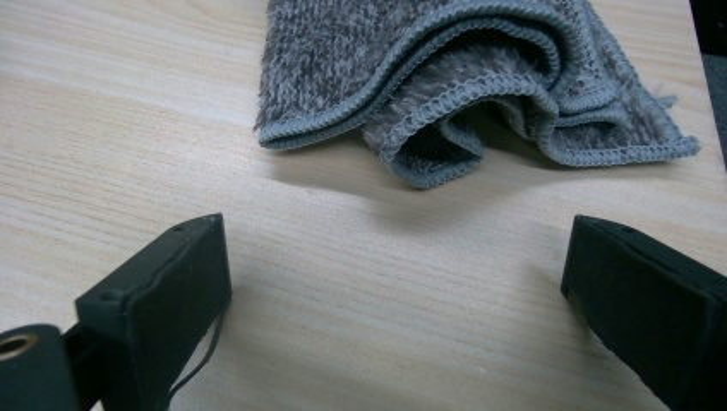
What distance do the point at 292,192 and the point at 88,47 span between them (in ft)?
0.360

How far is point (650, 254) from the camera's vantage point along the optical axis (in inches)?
2.52

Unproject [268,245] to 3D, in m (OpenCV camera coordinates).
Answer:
(-0.027, 0.012, 0.106)

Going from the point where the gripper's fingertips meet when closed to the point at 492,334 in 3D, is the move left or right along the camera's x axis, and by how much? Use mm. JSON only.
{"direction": "right", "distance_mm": 24}

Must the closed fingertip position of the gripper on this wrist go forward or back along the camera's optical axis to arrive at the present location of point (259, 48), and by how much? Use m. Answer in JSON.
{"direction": "forward", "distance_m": 0.032}

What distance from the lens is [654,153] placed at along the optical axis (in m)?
0.113

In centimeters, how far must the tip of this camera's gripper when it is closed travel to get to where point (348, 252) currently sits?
1.6

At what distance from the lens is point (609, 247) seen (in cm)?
7.1

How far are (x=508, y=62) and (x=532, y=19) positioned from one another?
0.011 m

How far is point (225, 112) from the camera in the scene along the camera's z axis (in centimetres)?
13.0

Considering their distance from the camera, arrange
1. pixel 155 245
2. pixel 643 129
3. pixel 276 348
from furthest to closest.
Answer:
pixel 643 129 → pixel 276 348 → pixel 155 245

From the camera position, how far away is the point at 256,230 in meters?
0.109

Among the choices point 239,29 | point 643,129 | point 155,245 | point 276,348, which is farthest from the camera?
point 239,29

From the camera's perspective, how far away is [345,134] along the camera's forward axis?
4.89 inches

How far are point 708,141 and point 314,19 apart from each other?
0.447 feet

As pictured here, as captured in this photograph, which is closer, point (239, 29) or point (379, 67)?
point (379, 67)

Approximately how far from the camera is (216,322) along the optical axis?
0.096 metres

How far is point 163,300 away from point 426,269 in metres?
0.065

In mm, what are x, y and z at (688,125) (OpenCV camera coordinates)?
(110, -27, 125)

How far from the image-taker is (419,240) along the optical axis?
0.349 feet

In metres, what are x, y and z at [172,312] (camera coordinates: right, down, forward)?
(-0.033, 0.019, 0.065)

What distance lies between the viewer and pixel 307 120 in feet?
0.351

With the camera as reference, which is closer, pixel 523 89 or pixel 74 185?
pixel 523 89

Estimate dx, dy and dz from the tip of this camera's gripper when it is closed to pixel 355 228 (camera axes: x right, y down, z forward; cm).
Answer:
(-1.1, 0.0, -0.4)

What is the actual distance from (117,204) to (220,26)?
8.4 centimetres

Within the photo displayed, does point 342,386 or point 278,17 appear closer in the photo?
point 342,386
